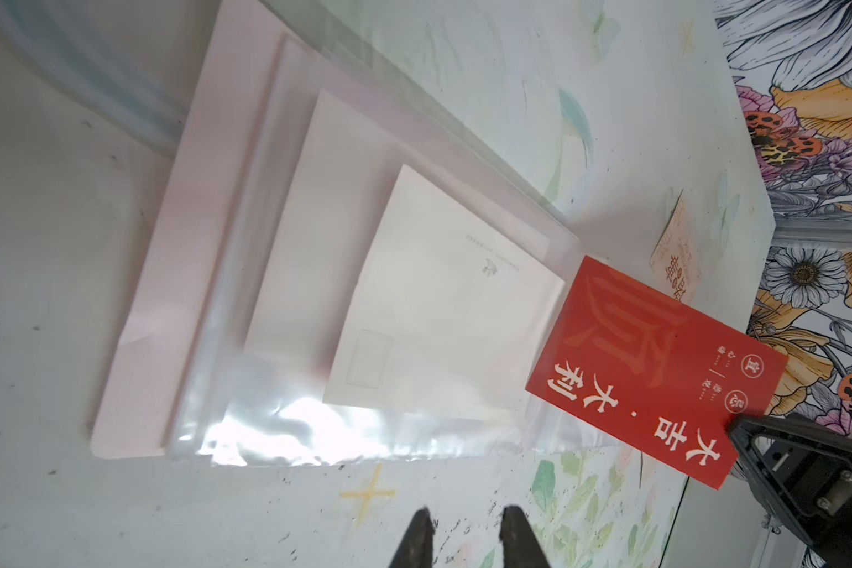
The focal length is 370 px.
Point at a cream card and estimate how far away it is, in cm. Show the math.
Position in the image: (456, 298)
Edges: (420, 413), (480, 219)
Apparent size = sqrt((480 - 420)^2 + (413 - 219)^2) = 203 px
Physical size ≈ 9.8 cm
Distance from the camera = focal length * physical size / apparent size = 370 * 9.8 / 203 = 17.9 cm
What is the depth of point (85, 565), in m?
0.121
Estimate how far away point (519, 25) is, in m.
0.201
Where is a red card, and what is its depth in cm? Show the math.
Position in the image: (644, 367)
Edges: (555, 324), (736, 415)
Apparent size = sqrt((736 - 555)^2 + (415 - 324)^2) = 203 px
Physical size ≈ 12.7 cm
Distance from the camera = focal length * physical size / apparent size = 370 * 12.7 / 203 = 23.1 cm
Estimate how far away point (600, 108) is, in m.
0.265
